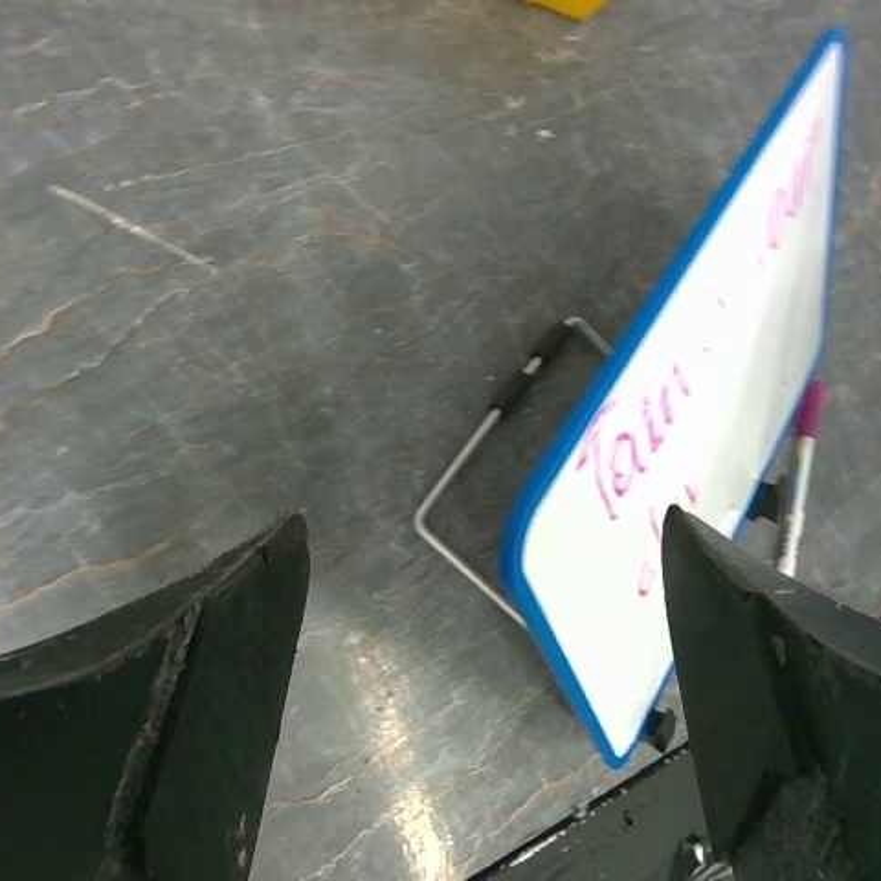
In this image, is the board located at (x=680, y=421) less than 0.098 meters from the tips of the fingers?
no
What's the spacing between the jaw tips and the marker located at (x=790, y=522) in m? Number only.
0.361
